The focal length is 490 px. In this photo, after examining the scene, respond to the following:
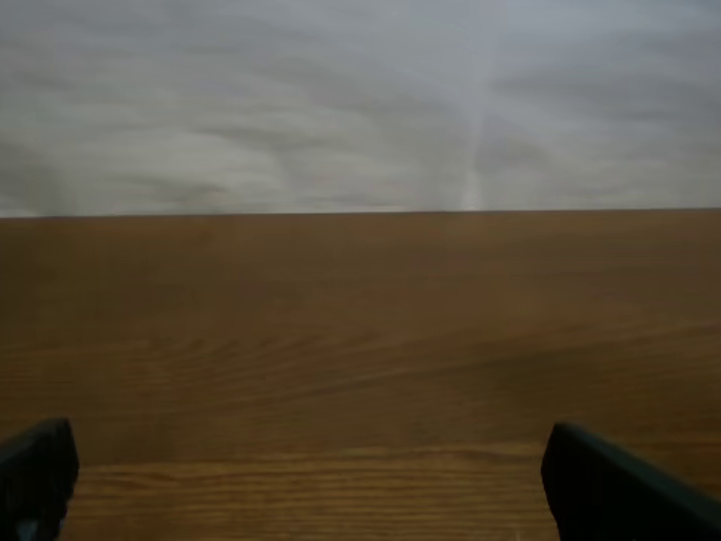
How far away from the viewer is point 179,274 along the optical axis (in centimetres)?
49.1

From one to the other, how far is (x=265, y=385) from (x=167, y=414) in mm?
72

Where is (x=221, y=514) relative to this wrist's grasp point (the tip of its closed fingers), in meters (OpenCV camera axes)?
(-0.067, 0.102, 0.170)

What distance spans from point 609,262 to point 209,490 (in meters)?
0.493

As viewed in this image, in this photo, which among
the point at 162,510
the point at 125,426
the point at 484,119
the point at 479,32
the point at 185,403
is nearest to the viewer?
the point at 162,510

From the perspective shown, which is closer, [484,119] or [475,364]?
[475,364]

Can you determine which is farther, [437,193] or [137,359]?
[437,193]

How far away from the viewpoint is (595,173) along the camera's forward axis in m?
0.697

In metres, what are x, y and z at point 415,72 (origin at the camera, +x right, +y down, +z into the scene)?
(0.064, -0.235, 0.590)

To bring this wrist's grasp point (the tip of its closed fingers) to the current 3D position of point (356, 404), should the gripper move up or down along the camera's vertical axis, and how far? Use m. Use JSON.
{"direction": "down", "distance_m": 0.060}

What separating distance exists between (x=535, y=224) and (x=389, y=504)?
47.3 centimetres

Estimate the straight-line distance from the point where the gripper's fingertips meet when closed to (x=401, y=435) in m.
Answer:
0.248

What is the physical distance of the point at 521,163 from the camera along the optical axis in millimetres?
672

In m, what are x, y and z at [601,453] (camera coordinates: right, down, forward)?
(0.039, 0.029, 0.083)

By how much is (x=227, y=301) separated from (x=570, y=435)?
0.399 m

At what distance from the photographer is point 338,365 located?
38.5 cm

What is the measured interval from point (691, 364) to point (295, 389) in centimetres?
32.1

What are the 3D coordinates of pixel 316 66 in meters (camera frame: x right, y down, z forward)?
(-0.053, -0.238, 0.567)

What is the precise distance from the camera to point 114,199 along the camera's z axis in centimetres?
60.0

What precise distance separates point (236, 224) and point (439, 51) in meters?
0.319

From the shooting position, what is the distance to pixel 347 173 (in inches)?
25.13

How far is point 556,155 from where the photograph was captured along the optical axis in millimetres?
674

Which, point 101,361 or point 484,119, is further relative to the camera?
point 484,119

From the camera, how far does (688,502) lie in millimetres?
70

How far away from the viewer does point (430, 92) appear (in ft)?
1.986

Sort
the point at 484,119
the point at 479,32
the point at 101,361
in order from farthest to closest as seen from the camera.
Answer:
the point at 484,119 > the point at 479,32 > the point at 101,361

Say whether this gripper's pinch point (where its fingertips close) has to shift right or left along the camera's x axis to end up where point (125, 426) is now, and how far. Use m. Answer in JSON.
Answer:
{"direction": "left", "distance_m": 0.148}
